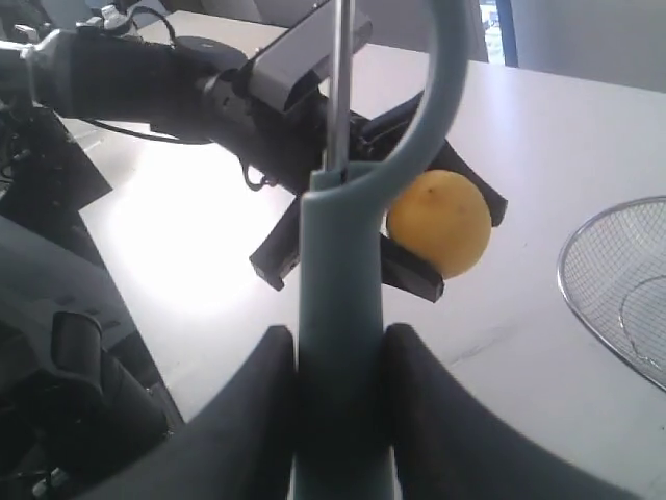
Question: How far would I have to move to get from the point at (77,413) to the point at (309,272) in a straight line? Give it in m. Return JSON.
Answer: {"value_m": 0.429}

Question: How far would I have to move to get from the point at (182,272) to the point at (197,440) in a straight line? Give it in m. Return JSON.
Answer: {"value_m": 0.717}

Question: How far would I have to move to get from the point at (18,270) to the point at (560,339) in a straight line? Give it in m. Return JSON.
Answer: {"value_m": 1.369}

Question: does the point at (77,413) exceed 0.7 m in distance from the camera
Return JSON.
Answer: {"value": false}

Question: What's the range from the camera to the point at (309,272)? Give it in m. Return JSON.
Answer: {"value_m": 0.109}

